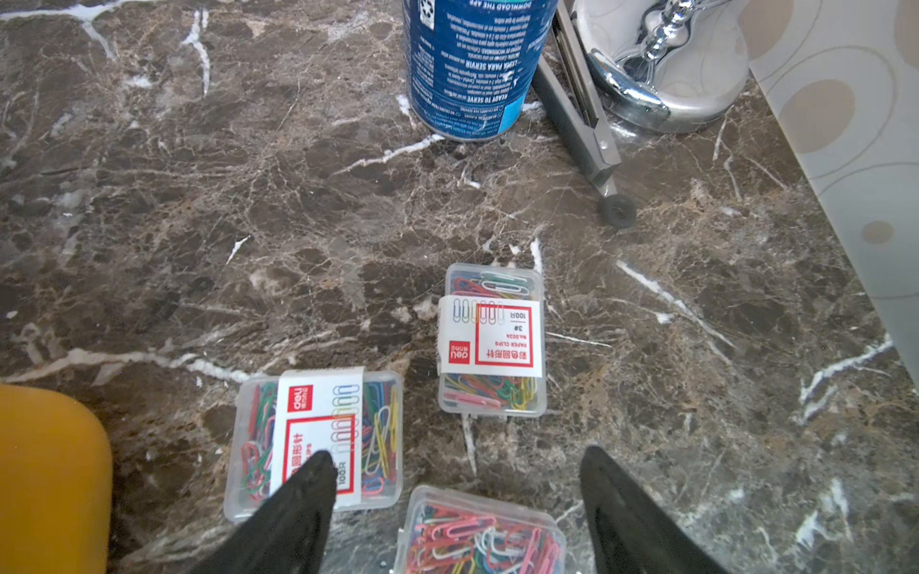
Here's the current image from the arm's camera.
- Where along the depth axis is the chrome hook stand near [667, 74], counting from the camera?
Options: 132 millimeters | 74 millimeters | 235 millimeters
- 235 millimeters
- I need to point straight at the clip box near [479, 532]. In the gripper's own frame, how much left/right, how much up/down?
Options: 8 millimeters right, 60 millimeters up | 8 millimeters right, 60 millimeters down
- 8 millimeters right, 60 millimeters down
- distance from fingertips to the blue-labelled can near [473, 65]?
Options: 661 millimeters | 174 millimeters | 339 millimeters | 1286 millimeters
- 174 millimeters
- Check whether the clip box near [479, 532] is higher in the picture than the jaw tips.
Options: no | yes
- no
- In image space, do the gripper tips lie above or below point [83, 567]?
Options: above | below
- above
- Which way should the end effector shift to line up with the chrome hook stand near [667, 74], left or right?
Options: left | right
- right
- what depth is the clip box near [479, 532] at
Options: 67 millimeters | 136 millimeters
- 136 millimeters
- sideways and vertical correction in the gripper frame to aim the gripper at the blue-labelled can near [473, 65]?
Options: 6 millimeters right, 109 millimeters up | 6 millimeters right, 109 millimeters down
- 6 millimeters right, 109 millimeters up
